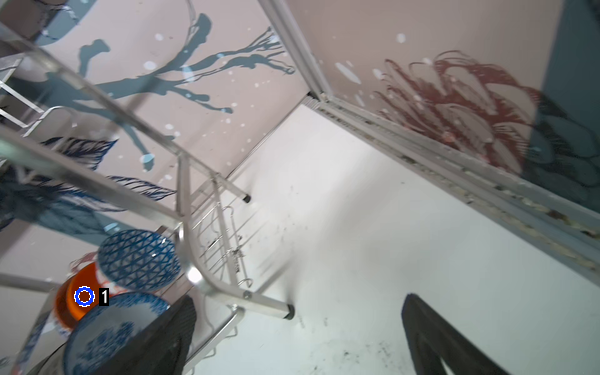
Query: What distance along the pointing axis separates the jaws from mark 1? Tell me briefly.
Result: Roughly 5.9 inches ahead of the tips.
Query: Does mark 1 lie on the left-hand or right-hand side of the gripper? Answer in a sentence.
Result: I'm going with left.
